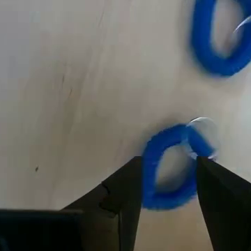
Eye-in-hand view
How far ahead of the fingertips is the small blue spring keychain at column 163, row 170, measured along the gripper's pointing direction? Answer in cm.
It's 2 cm.

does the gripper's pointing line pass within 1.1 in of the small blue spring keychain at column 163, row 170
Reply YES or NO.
YES

